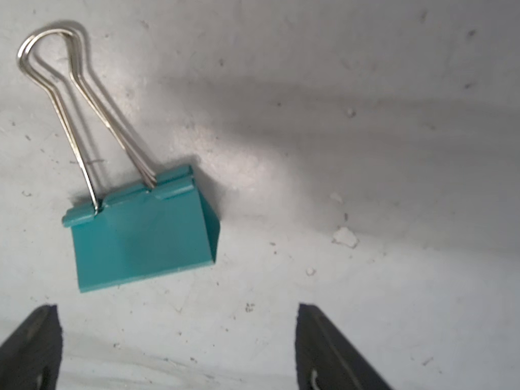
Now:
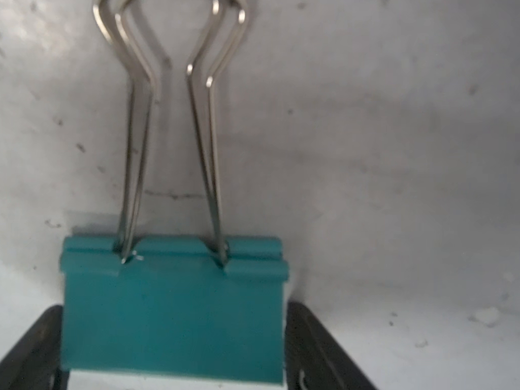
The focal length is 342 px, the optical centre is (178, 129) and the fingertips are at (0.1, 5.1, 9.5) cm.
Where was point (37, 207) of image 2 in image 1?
[15, 182]
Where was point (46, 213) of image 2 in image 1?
[20, 186]
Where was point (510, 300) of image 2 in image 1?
[351, 219]
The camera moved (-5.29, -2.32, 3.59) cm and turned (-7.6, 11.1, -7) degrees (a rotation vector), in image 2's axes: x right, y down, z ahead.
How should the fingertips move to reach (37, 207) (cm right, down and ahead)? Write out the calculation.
In image 1: (15, 182)
Lens distortion: small
Corrected for the turn = (15, 182) rotated by (7.6, -11.1, 7) degrees = (-77, 113)
Shift in x = -77 − 37 = -114 px
Pixels from centre = -77 − 178 = -255 px
Depth = (focal length × move right − pixels from centre × move ahead) / shift = (342 × (-5.29) − (-255) × 3.59) / (-114) = (-1809.18 − (-915.45)) / (-114) = -893.73 / (-114) = 7.8 cm
Right of the camera = (x − centre x) × depth / focal length = (37 − 178) × 7.8 / 342 = -3.2 cm
Down from the camera = (y − centre y) × depth / focal length = (207 − 129) × 7.8 / 342 = 1.8 cm
Offset = (right, down, depth) − fingertips = (-3.2, 1.8, 7.8) − (0.1, 5.1, 9.5) = (-3.3, -3.3, -1.7) cm
Between the fingers? no
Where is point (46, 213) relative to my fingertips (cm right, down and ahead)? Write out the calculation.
In image 1: (20, 186)
Lens distortion: small
Corrected for the turn = (20, 186) rotated by (7.6, -11.1, 7) degrees = (-71, 118)
Shift in x = -71 − 46 = -117 px
Pixels from centre = -71 − 178 = -249 px
Depth = (focal length × move right − pixels from centre × move ahead) / shift = (342 × (-5.29) − (-249) × 3.59) / (-117) = (-1809.18 − (-893.91)) / (-117) = -915.27 / (-117) = 7.8 cm
Right of the camera = (x − centre x) × depth / focal length = (46 − 178) × 7.8 / 342 = -3.0 cm
Down from the camera = (y − centre y) × depth / focal length = (213 − 129) × 7.8 / 342 = 1.9 cm
Offset = (right, down, depth) − fingertips = (-3.0, 1.9, 7.8) − (0.1, 5.1, 9.5) = (-3.1, -3.2, -1.7) cm
Between the fingers? no
